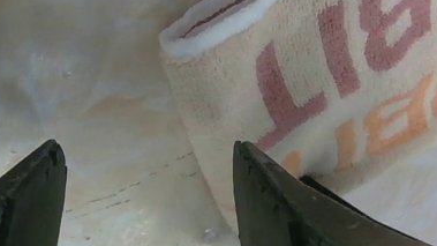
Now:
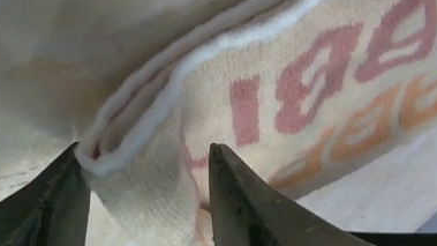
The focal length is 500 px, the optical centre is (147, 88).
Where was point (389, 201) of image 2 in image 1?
out of view
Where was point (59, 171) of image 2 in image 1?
on the gripper
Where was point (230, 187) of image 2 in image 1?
on the gripper
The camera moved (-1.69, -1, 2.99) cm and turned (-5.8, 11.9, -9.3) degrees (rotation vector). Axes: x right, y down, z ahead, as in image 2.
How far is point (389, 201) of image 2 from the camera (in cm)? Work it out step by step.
Same point in image 1: out of view, so can't triangulate
Depth by eye ≈ 45.8 cm
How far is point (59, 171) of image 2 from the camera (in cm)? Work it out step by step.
Same point in image 1: it moves with the camera, so can't triangulate
Depth by eye ≈ 11.6 cm
